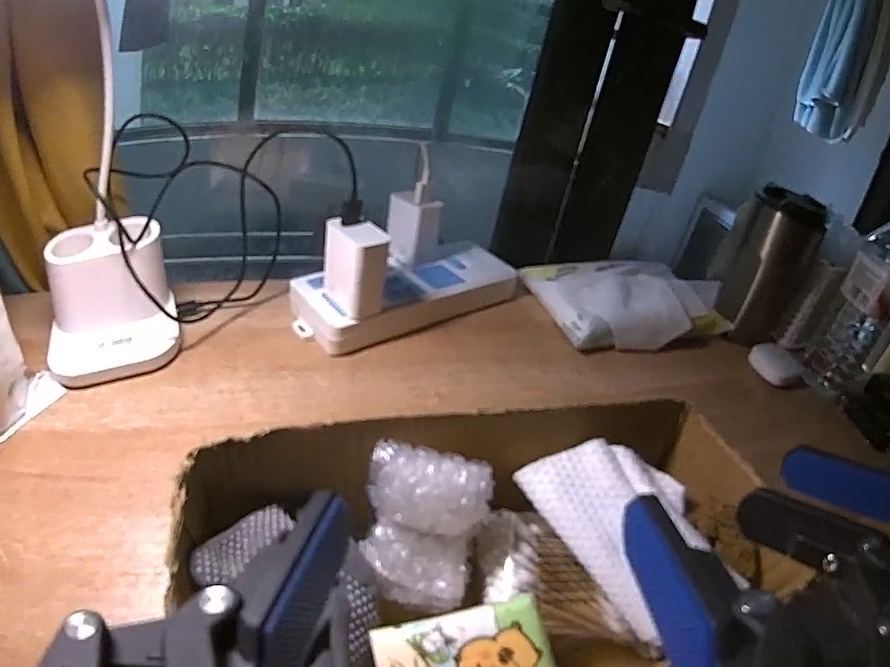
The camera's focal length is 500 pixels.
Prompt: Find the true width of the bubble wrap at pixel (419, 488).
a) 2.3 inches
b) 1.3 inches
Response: b

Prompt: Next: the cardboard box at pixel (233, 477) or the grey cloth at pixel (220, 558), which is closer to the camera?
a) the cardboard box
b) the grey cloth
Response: b

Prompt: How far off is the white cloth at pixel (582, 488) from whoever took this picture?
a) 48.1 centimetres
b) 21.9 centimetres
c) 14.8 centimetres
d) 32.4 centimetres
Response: b

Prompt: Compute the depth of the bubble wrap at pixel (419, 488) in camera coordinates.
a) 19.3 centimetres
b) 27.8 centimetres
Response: a

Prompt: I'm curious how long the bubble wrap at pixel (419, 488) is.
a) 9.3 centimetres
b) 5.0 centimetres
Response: b

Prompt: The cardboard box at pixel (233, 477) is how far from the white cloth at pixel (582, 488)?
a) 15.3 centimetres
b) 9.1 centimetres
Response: a

